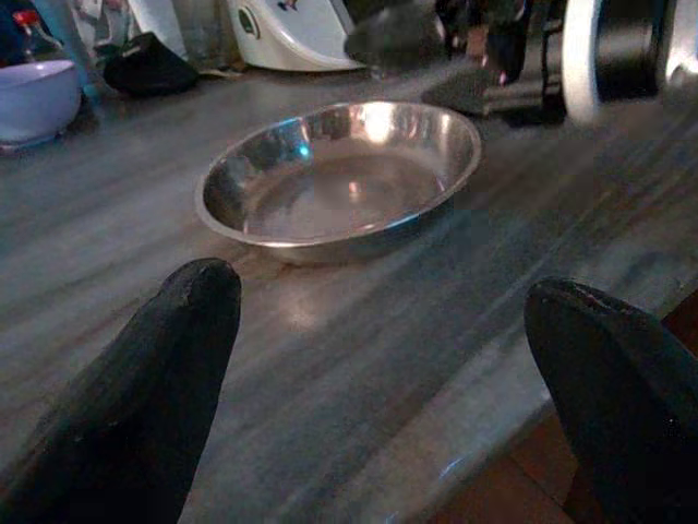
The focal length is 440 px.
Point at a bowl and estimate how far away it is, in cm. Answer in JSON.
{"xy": [340, 182], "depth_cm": 27.2}
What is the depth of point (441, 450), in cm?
12.8
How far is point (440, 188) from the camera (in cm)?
24.8
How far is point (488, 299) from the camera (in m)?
0.17
